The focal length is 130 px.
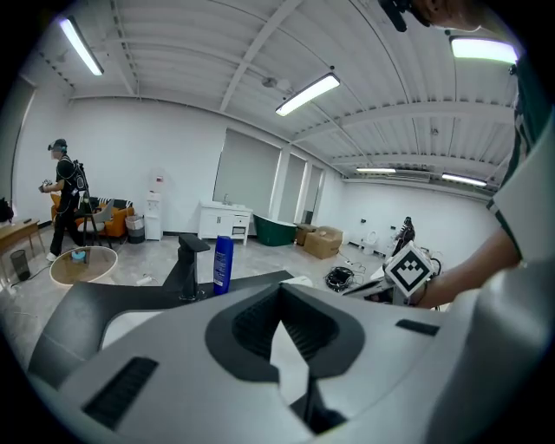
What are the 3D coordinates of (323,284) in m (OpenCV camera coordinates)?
(0.654, 0.920, 1.754)

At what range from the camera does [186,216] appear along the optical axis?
232.6cm

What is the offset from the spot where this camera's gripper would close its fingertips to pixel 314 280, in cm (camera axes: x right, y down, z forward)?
(52.2, 82.9, 173.1)

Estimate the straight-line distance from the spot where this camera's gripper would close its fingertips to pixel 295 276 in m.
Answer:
1.934

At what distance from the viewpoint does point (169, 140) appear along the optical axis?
5.887 ft

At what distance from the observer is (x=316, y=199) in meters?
4.478

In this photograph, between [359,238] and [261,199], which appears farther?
[359,238]

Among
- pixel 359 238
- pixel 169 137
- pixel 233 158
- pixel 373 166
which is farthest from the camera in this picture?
pixel 359 238

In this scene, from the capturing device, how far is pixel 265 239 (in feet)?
9.444

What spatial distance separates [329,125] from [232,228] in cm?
279.2

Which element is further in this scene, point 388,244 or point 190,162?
point 388,244

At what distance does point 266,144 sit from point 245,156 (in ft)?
2.173

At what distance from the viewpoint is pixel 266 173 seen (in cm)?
319.9

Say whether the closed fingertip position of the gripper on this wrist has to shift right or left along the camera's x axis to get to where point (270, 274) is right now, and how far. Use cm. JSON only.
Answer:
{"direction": "left", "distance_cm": 4.4}

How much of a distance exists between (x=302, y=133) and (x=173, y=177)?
2958 mm

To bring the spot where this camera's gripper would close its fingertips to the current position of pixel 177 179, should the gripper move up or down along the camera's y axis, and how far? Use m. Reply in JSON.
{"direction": "up", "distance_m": 0.868}

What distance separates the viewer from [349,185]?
4906mm

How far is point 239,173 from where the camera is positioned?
282.3cm

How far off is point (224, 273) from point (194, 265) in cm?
7.9

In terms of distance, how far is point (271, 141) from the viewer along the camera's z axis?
3018 mm

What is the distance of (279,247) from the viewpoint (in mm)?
2968

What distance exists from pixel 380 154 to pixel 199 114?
4.318 metres

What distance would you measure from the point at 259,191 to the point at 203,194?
1335mm

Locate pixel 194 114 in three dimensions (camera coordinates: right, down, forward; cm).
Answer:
(-169.3, -217.3, 189.9)

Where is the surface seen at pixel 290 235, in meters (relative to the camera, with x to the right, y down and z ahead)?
(0.293, 0.333, 3.239)

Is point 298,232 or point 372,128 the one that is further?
point 298,232

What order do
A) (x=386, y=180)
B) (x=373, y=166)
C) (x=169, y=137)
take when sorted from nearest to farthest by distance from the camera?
(x=169, y=137) → (x=373, y=166) → (x=386, y=180)
